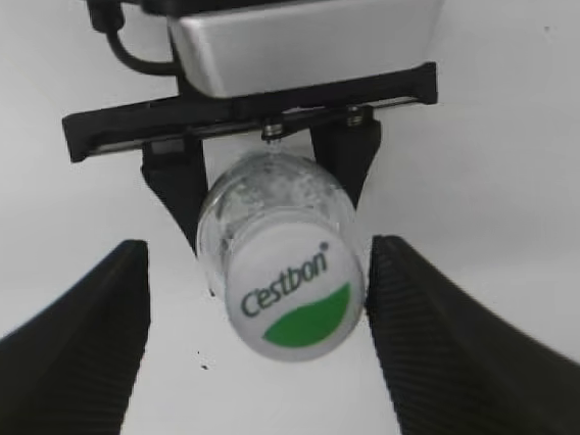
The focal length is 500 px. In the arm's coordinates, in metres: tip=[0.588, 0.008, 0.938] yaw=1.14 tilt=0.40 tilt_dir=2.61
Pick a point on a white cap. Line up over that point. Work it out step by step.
White cap: at (295, 297)
Spot straight below the gripper: (262, 276)
Gap right in the image ≈ 0.006 m
Gap up in the image ≈ -0.002 m
Image right, in the arm's axes = (cos(yaw), sin(yaw)) = (cos(1.14), sin(1.14)) = (0.418, 0.909)
Image up, in the arm's axes = (-sin(yaw), cos(yaw)) = (-0.909, 0.418)
Move = gap right * image right + gap up * image up = 0.006 * (0.418, 0.909) + (-0.002) * (-0.909, 0.418) = (0.004, 0.005) m
New position = tip + move = (0.588, 0.008) + (0.004, 0.005) = (0.592, 0.013) m
Distance to move = sqrt(0.004^2 + 0.005^2) = 0.006 m
Lined up before the move (within 0.02 m)? 0.006 < 0.02, so yes
